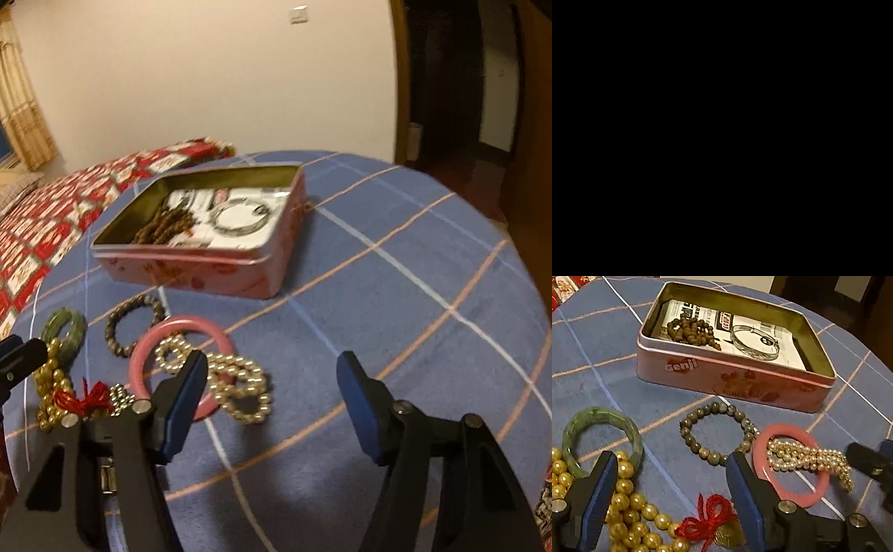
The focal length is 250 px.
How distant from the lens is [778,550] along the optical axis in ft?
0.229

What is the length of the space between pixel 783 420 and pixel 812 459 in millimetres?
55

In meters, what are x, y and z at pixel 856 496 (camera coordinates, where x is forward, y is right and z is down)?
(0.208, 0.130, 0.078)

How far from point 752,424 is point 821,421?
87 mm

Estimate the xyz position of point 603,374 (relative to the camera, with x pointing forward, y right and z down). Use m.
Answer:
(0.218, -0.111, -0.037)

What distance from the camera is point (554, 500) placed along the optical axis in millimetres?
68

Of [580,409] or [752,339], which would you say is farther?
[752,339]

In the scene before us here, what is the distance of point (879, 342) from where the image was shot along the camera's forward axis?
4.648 ft

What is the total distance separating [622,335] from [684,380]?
4.06 inches

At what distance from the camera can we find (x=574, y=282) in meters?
0.321

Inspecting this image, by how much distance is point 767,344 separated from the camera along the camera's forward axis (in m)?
0.330

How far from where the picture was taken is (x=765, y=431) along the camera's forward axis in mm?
218

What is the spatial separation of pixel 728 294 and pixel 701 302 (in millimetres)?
40

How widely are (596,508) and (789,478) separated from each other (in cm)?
16.3

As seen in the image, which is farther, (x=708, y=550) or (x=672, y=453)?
(x=672, y=453)

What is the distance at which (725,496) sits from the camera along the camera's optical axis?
180mm

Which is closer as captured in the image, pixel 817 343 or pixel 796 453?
pixel 796 453

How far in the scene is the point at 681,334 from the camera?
10.81 inches

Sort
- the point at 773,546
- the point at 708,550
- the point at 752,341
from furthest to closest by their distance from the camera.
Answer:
the point at 752,341 > the point at 708,550 > the point at 773,546

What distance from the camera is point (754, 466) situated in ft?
0.625

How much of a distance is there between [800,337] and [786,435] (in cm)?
17.6

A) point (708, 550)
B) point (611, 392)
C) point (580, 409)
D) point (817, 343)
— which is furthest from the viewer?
point (817, 343)

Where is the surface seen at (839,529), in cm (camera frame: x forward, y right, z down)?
(7.7, 4.4, 4.1)
